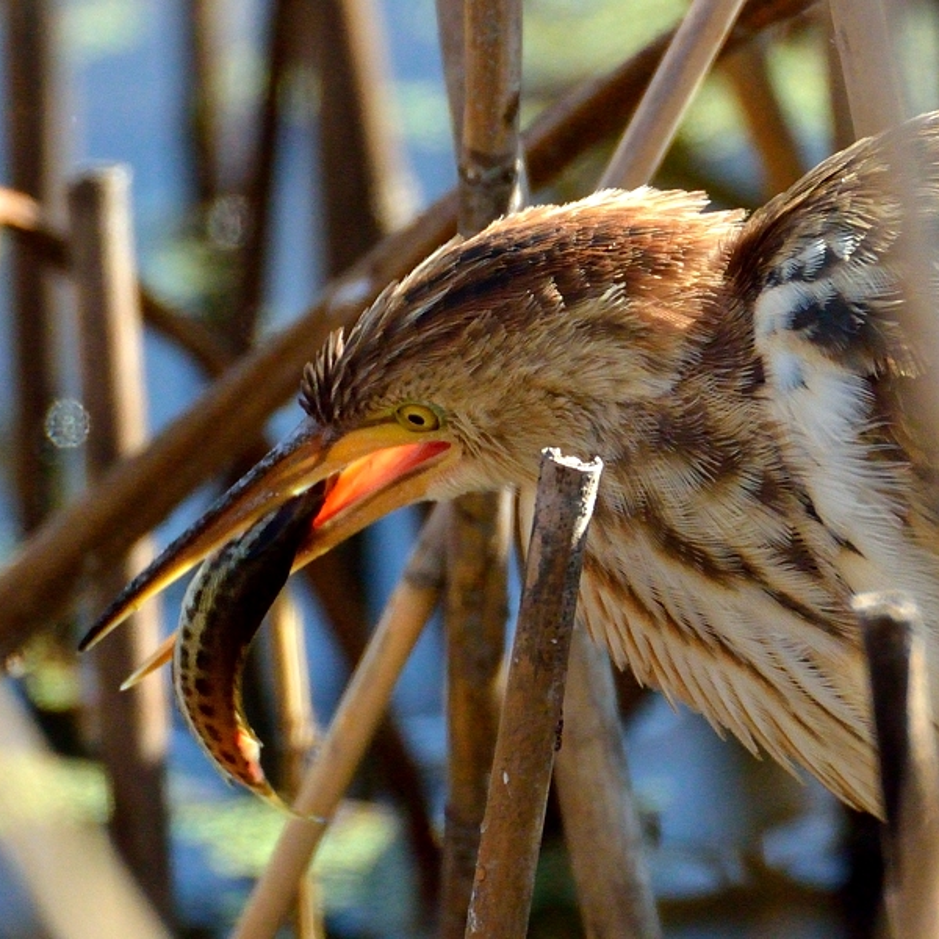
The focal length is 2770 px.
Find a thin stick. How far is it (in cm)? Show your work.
Position in the image: (107, 448)
Edges: (94, 172), (163, 917)
Size in the image = √((163 − 94)² + (917 − 172)²) = 748 px
Physical size ≈ 12.5 cm
Distance from the camera = focal length × physical size / size in the image = 2770 × 12.5 / 748 = 46.3 cm
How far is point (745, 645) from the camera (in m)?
0.362
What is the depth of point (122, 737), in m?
0.469
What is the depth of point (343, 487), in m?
0.372
